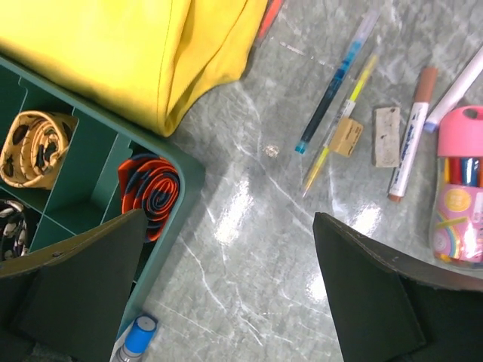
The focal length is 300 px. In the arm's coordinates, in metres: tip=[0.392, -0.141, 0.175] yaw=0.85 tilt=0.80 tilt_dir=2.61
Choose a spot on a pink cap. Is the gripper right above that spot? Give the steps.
Pink cap: at (462, 126)
Going straight down, the gripper lands at: (266, 185)
Error right in the image ≈ 0.161 m
Error up in the image ≈ 0.056 m
Image right, in the arm's axes = (cos(yaw), sin(yaw)) = (cos(0.85), sin(0.85)) = (0.660, 0.751)
Image up, in the arm's axes = (-sin(yaw), cos(yaw)) = (-0.751, 0.660)
Move = error right × image right + error up × image up = 0.161 × (0.660, 0.751) + 0.056 × (-0.751, 0.660) = (0.064, 0.158) m
Goal = tip + move = (0.392, -0.141) + (0.064, 0.158) = (0.456, 0.017) m
Distance to move = √(0.064² + 0.158²) = 0.170 m
Lined up (within 0.02 m)? 0.170 ≥ 0.02, so no
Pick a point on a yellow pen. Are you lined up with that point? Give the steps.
Yellow pen: at (348, 107)
Going straight down, the gripper lands at: (266, 185)
Error right in the image ≈ 0.077 m
Error up in the image ≈ 0.077 m
Image right, in the arm's axes = (cos(yaw), sin(yaw)) = (cos(0.85), sin(0.85)) = (0.660, 0.751)
Image up, in the arm's axes = (-sin(yaw), cos(yaw)) = (-0.751, 0.660)
Move = error right × image right + error up × image up = 0.077 × (0.660, 0.751) + 0.077 × (-0.751, 0.660) = (-0.007, 0.109) m
Goal = tip + move = (0.392, -0.141) + (-0.007, 0.109) = (0.385, -0.032) m
Distance to move = √((-0.007)² + 0.109²) = 0.109 m
Lined up (within 0.02 m)? 0.109 ≥ 0.02, so no
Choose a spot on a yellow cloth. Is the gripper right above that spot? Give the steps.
Yellow cloth: at (141, 56)
Going straight down, the gripper lands at: (266, 185)
Error right in the image ≈ -0.111 m
Error up in the image ≈ 0.121 m
Image right, in the arm's axes = (cos(yaw), sin(yaw)) = (cos(0.85), sin(0.85)) = (0.660, 0.751)
Image up, in the arm's axes = (-sin(yaw), cos(yaw)) = (-0.751, 0.660)
Move = error right × image right + error up × image up = -0.111 × (0.660, 0.751) + 0.121 × (-0.751, 0.660) = (-0.164, -0.004) m
Goal = tip + move = (0.392, -0.141) + (-0.164, -0.004) = (0.228, -0.145) m
Distance to move = √((-0.164)² + (-0.004)²) = 0.164 m
Lined up (within 0.02 m)? 0.164 ≥ 0.02, so no
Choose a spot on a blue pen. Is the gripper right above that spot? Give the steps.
Blue pen: at (470, 164)
Going straight down, the gripper lands at: (266, 185)
Error right in the image ≈ 0.169 m
Error up in the image ≈ 0.026 m
Image right, in the arm's axes = (cos(yaw), sin(yaw)) = (cos(0.85), sin(0.85)) = (0.660, 0.751)
Image up, in the arm's axes = (-sin(yaw), cos(yaw)) = (-0.751, 0.660)
Move = error right × image right + error up × image up = 0.169 × (0.660, 0.751) + 0.026 × (-0.751, 0.660) = (0.092, 0.144) m
Goal = tip + move = (0.392, -0.141) + (0.092, 0.144) = (0.484, 0.003) m
Distance to move = √(0.092² + 0.144²) = 0.171 m
Lined up (within 0.02 m)? 0.171 ≥ 0.02, so no
